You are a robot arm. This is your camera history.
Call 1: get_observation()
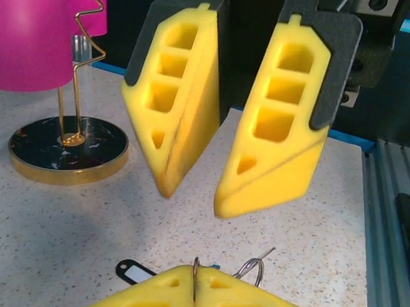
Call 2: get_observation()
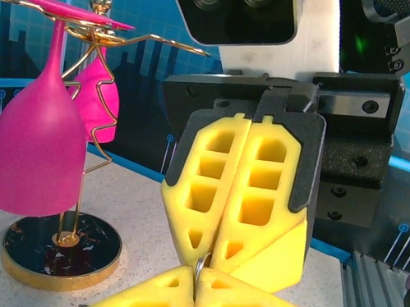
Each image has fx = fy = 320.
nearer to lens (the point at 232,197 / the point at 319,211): the point at 232,197
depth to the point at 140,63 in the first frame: 4 in
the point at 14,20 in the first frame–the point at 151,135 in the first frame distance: 8 in
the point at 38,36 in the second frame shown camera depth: 26 in
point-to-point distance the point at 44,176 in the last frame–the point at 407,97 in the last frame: 25 in
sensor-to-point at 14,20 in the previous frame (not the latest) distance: 9 in
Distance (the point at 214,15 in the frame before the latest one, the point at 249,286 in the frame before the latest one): 3 in
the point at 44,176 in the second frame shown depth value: 10 in
